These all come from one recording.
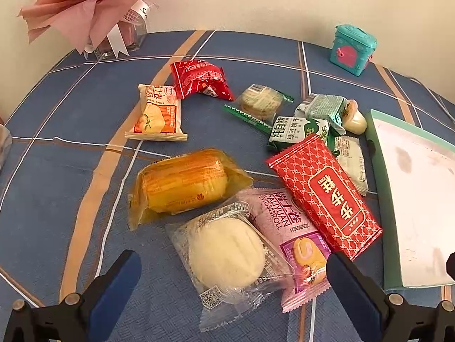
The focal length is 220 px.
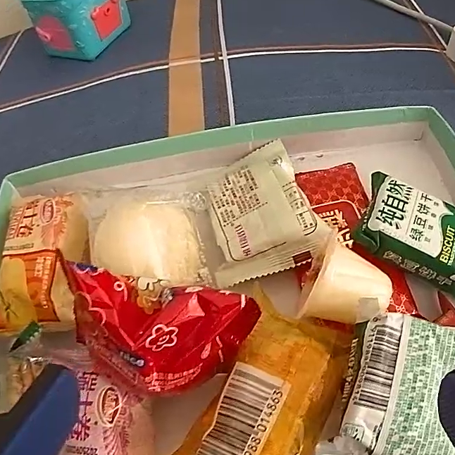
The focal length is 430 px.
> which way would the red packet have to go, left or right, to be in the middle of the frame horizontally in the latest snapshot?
right
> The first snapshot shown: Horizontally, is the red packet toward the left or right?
right
